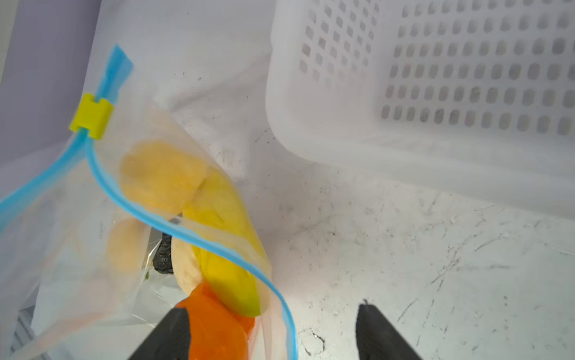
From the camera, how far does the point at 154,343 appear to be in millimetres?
76

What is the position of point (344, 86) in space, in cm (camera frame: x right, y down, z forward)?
(4.0, -6.3, 19.8)

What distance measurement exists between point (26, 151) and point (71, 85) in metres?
0.143

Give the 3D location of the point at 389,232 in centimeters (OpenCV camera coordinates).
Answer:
(8.0, 3.8, 22.8)

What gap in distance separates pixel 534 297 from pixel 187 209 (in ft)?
0.755

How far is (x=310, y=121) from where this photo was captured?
165 mm

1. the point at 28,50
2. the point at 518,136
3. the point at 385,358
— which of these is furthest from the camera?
the point at 28,50

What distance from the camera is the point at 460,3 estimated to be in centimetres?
20.8

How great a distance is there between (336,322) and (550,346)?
0.434 feet

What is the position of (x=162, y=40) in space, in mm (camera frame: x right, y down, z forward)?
(-189, -197, 393)

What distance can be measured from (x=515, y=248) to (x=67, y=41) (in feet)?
2.315

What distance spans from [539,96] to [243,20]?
0.284 meters

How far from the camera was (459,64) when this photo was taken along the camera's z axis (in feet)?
0.677

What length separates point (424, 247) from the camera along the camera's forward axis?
21.5 cm

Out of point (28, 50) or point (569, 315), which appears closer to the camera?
point (569, 315)

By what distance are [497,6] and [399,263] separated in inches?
7.35

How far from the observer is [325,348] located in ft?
0.804

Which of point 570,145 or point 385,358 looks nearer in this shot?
point 385,358

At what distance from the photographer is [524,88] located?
0.619ft

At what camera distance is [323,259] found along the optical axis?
9.90 inches

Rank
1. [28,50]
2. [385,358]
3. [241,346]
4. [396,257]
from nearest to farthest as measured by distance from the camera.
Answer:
[385,358] → [241,346] → [396,257] → [28,50]

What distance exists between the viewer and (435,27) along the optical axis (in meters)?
0.215
